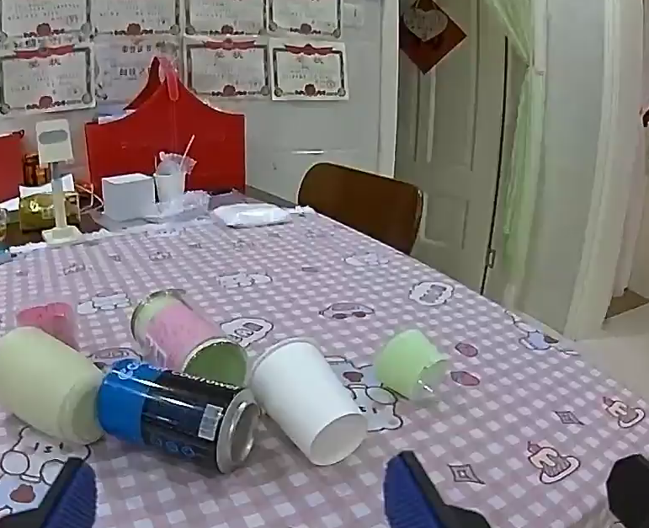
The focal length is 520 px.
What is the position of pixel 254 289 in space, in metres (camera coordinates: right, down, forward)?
(-0.096, 0.035, 0.712)

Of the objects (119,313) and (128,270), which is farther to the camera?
(128,270)

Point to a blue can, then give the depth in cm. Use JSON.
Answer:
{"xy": [178, 415], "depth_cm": 34.3}

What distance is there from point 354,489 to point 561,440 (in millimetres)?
211

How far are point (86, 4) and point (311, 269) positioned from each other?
1050 mm

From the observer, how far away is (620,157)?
6.835ft

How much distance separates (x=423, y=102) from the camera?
257.1 cm

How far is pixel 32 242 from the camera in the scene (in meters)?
0.888

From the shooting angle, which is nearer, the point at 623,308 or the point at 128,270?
the point at 128,270

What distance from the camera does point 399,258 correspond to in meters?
0.874

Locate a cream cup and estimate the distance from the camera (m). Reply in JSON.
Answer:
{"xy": [44, 381], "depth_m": 0.347}

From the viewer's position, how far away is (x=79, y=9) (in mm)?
1203

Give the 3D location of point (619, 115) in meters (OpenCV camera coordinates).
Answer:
(1.343, -0.692, 1.996)

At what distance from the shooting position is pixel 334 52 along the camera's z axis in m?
1.659

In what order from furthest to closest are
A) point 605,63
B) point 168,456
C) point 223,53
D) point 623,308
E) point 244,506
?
point 623,308 → point 605,63 → point 223,53 → point 168,456 → point 244,506

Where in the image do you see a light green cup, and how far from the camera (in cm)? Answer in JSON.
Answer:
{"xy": [409, 364], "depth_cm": 45.5}

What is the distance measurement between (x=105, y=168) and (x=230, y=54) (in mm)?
547

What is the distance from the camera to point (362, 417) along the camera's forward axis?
0.376m

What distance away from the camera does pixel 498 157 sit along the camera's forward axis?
2.429 metres

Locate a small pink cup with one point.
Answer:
[51, 322]

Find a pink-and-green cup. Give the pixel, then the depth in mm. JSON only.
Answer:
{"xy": [186, 339], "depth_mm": 428}

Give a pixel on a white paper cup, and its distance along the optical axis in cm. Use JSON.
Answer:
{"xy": [309, 393], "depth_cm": 38.0}

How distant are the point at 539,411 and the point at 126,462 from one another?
15.11 inches
